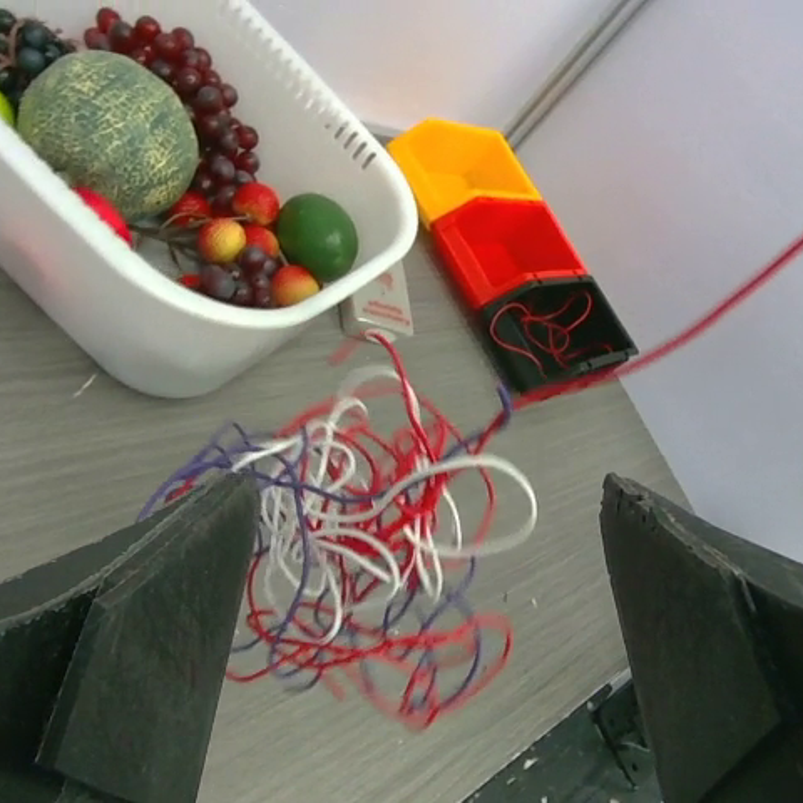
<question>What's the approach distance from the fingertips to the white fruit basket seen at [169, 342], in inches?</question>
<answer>I'd say 8.3 inches.</answer>
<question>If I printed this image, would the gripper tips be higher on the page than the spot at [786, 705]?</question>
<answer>Yes.</answer>
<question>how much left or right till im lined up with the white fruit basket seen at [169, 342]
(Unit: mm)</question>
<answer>Best guess: 165 millimeters to the left.</answer>
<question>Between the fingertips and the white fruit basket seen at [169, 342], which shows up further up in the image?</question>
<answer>In the image, the white fruit basket seen at [169, 342] appears further up.</answer>
